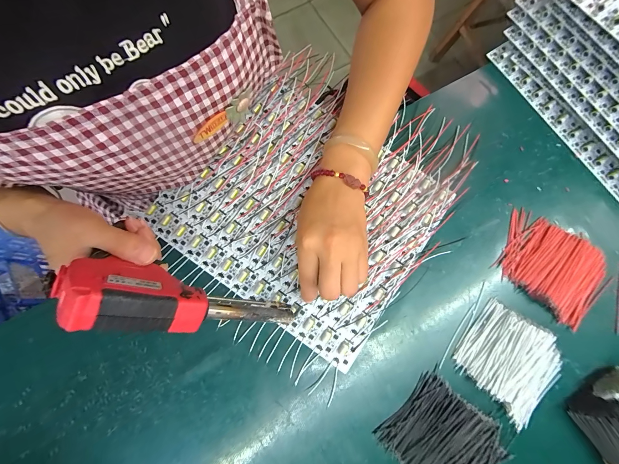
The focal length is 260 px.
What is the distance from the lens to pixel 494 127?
1.113ft

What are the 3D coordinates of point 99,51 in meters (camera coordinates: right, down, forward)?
(-0.137, -0.117, 0.172)

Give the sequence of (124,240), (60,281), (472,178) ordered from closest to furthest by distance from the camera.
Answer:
(60,281), (124,240), (472,178)

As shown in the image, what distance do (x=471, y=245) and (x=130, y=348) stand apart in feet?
1.32

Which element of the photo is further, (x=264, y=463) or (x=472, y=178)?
(x=472, y=178)

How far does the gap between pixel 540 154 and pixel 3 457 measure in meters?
0.69

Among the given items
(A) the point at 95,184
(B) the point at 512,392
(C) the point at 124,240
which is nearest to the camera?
(C) the point at 124,240

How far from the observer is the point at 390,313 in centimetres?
29.5

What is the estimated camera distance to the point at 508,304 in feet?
0.99

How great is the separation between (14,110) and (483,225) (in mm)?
429

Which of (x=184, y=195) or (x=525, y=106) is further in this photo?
(x=525, y=106)

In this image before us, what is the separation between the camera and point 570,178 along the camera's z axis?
32.9 cm

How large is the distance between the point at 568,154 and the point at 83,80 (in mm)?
506

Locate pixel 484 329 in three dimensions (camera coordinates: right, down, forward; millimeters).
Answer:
(194, 108, 292)

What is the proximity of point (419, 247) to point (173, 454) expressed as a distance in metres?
0.34

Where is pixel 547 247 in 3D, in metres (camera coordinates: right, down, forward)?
(0.275, 0.018, 0.306)

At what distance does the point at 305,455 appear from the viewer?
0.27 metres

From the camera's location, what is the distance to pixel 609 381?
0.885 feet

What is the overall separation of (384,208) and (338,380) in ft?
0.65

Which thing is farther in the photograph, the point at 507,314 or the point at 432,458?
the point at 507,314

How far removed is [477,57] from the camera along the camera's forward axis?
95.5 centimetres

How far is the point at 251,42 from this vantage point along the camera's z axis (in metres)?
0.22

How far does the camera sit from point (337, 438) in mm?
271
